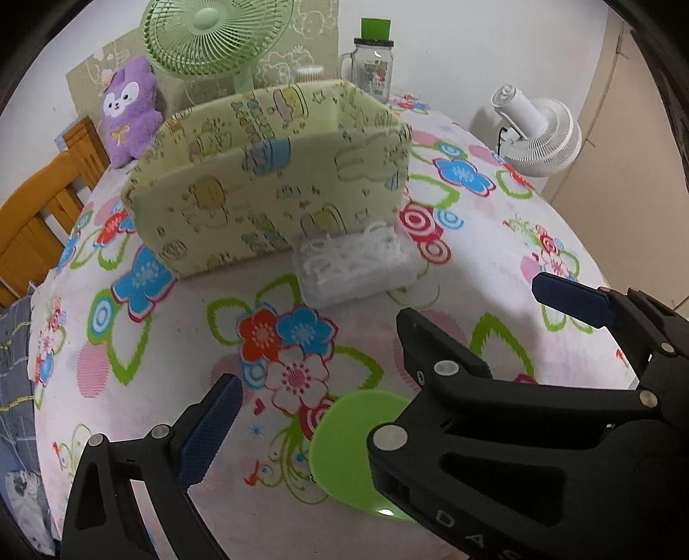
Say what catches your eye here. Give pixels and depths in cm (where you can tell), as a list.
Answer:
- purple plush (128, 107)
- wooden chair (38, 206)
- yellow patterned storage box (267, 194): 14.9 cm
- flat light-green lid (353, 439): 13.5 cm

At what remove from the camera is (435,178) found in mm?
270

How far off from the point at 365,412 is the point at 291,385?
4.9 centimetres

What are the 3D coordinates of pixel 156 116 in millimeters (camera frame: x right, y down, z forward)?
(-351, -339, 298)

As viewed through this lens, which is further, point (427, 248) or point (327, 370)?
point (427, 248)

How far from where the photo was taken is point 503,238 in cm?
22.7

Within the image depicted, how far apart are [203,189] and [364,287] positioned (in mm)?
122

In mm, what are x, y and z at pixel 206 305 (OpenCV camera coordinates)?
(-107, 3, 181)

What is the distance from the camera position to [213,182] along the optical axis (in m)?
0.125

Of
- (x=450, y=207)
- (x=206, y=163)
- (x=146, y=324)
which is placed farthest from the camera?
(x=450, y=207)

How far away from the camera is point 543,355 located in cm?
16.7

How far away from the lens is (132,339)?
0.163m

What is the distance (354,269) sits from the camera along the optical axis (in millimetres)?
182

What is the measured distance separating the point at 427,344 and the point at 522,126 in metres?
0.755

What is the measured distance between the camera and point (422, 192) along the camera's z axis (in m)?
0.253

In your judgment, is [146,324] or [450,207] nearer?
[146,324]

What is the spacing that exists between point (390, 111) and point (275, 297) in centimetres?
16.3

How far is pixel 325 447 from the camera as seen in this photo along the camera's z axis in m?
0.133
